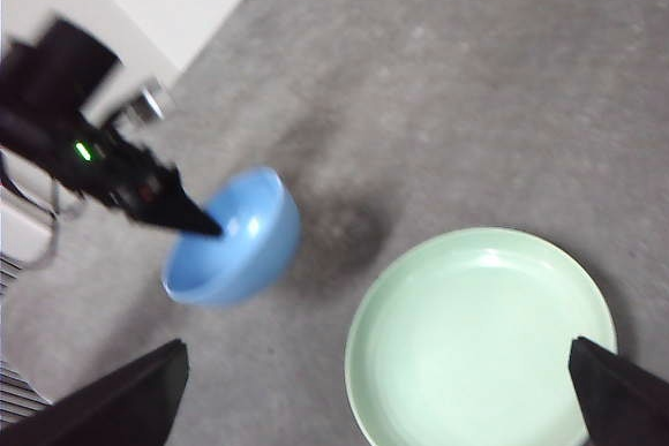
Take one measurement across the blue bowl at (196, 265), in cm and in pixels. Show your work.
Actual size ≈ 12.2 cm
Edge pixels: (189, 302), (287, 190)
Size in pixels = √((287 − 189)² + (302 − 190)²) = 149 px
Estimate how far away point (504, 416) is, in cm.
36.8
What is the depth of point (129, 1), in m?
1.319
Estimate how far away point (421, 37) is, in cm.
64.3
